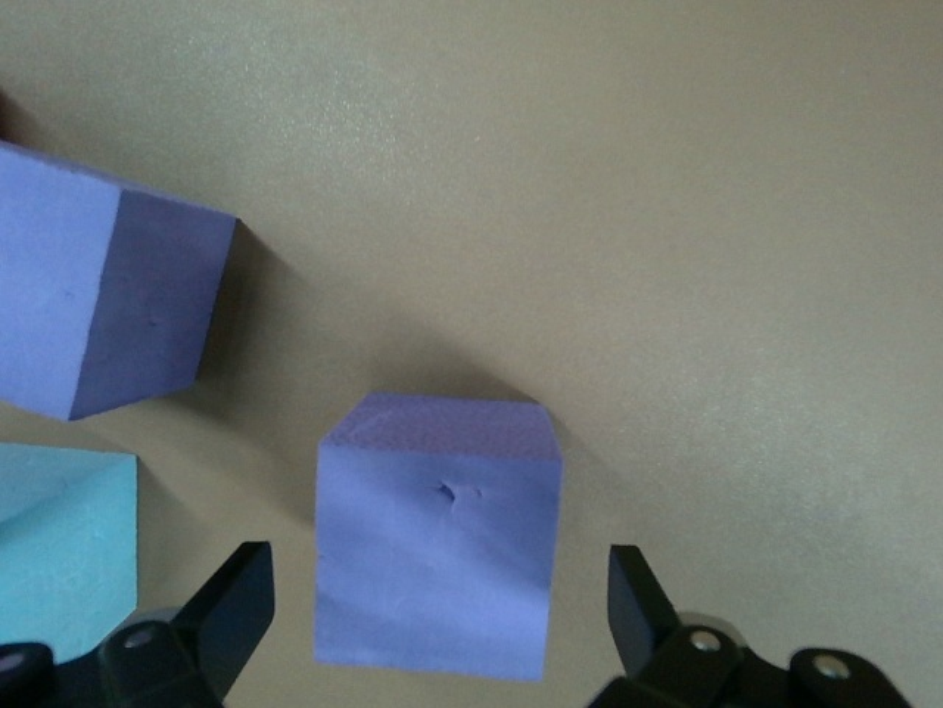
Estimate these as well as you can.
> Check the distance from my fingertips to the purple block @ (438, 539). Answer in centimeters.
Distance is 3.0 cm.
